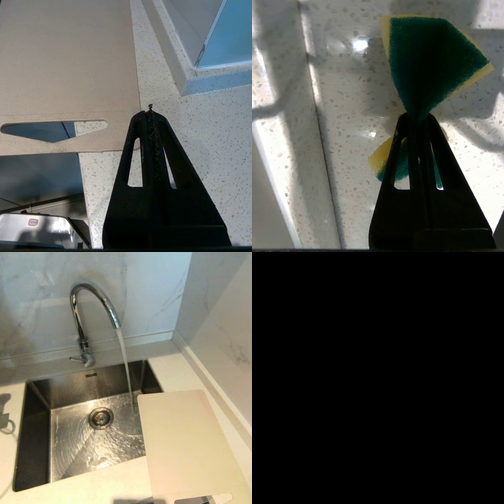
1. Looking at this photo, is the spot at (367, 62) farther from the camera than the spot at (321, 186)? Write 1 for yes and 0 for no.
0
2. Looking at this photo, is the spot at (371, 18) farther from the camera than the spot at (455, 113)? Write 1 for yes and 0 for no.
0
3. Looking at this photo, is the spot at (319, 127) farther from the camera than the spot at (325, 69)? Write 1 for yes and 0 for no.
1
